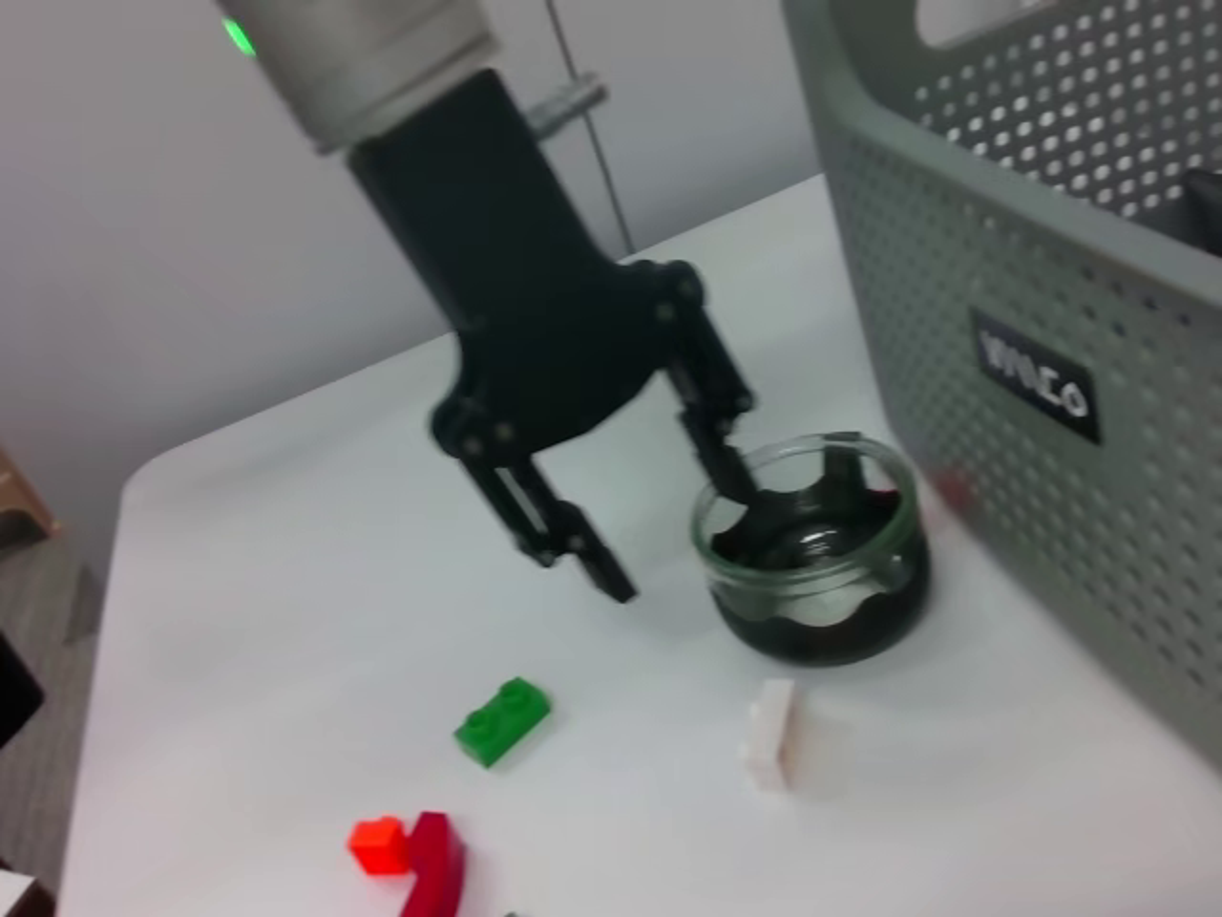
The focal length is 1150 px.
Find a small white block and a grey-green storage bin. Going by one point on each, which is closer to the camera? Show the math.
Small white block: at (770, 711), depth ≈ 35.2 cm
Grey-green storage bin: at (1110, 469), depth ≈ 28.0 cm
Comparison: 28.0 < 35.2
Closer to the camera: grey-green storage bin
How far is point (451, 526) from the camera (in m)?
0.516
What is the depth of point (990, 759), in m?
0.332
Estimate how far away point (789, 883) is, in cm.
32.0
